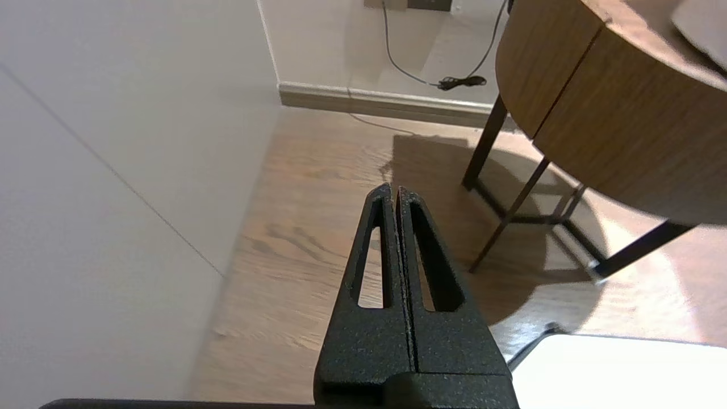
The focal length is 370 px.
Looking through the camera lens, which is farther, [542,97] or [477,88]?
[477,88]

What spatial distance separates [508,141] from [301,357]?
2.876 ft

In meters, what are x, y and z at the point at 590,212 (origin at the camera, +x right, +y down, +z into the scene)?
(0.604, 0.011, 0.971)

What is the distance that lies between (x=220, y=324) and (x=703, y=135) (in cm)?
89.4

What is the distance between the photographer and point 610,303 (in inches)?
34.17

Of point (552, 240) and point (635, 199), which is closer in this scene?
point (635, 199)

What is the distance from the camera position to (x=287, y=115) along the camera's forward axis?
3.942ft

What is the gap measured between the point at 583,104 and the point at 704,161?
0.377ft

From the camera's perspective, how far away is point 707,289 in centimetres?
88.3

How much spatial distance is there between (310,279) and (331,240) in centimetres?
11.7

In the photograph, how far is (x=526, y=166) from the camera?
111.5 cm

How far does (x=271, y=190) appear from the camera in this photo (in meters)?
1.05

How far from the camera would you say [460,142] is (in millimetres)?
1131

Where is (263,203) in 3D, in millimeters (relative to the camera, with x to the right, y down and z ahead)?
(-274, -14, 1029)

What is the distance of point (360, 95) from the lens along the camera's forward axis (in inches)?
44.96

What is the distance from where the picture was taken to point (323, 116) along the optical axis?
119.9 centimetres

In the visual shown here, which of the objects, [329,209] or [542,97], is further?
[329,209]

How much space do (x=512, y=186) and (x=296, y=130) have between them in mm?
676

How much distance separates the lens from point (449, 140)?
1.14 m

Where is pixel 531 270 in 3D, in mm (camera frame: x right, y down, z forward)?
(420, 155, 916)

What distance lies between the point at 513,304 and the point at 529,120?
0.56 m
